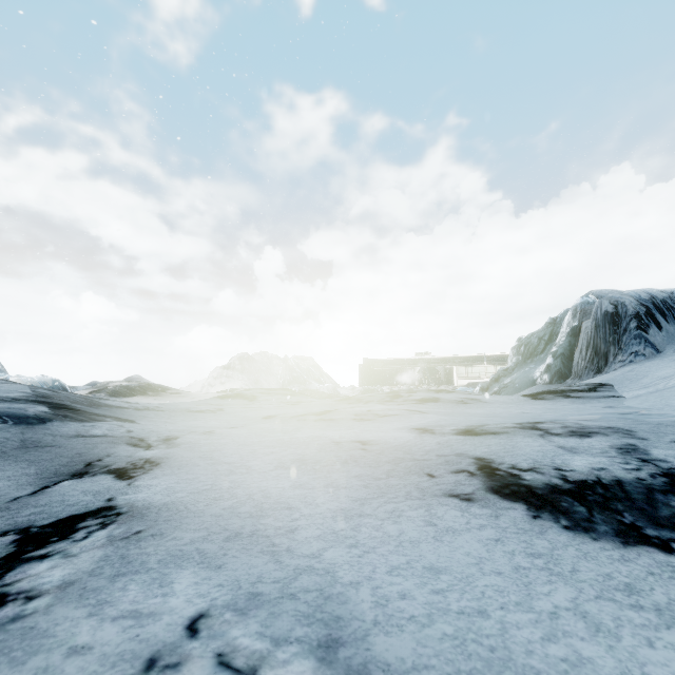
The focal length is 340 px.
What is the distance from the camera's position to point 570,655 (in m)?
0.65

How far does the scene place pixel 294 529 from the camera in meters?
1.16

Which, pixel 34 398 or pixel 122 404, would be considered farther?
pixel 122 404

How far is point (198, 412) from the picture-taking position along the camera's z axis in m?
5.82

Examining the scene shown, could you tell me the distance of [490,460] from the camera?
178 cm

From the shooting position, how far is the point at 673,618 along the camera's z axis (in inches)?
29.9

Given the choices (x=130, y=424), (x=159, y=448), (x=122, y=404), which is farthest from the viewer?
(x=122, y=404)

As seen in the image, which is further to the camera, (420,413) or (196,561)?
(420,413)

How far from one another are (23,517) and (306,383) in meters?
40.1

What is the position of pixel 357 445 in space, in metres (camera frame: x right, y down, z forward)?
(0.14, 0.79, 2.48)

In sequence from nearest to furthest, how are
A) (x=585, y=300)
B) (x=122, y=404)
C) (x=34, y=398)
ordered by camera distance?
1. (x=34, y=398)
2. (x=122, y=404)
3. (x=585, y=300)

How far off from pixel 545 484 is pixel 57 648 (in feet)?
5.20

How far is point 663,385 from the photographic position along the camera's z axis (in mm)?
5605

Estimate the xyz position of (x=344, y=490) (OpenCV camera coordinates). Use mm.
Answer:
(31, 691, 1520)

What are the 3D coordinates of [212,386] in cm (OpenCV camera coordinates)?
(-1289, 506, 3481)

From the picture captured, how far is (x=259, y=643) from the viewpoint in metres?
0.66

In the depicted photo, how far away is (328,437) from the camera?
9.66ft

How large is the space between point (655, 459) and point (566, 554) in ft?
3.96

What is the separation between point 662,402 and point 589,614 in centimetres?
511

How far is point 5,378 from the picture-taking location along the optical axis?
1405cm

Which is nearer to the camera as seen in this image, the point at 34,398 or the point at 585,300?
the point at 34,398

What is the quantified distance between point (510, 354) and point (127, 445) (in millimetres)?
16910

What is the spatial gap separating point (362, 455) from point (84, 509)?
143 cm
